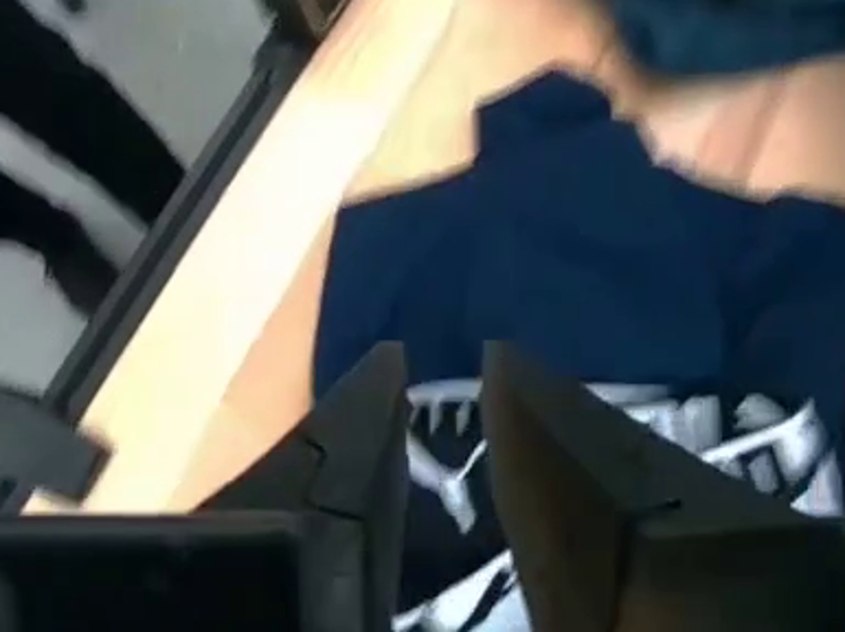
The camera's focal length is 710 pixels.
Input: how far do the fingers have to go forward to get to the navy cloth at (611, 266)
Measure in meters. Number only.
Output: 0.126
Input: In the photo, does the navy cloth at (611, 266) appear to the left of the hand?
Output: no
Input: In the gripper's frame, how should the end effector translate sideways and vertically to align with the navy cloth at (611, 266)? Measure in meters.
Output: 0.070 right / 0.034 down
